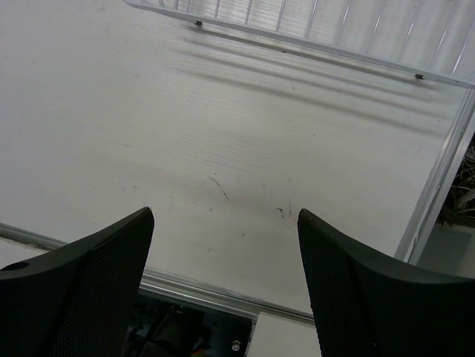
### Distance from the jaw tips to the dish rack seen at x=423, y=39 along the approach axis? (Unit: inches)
About 8.2 inches.

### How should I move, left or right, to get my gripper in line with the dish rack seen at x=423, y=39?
Right.

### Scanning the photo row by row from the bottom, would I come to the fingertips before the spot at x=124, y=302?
No.

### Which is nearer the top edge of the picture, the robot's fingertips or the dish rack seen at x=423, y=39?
The dish rack seen at x=423, y=39.

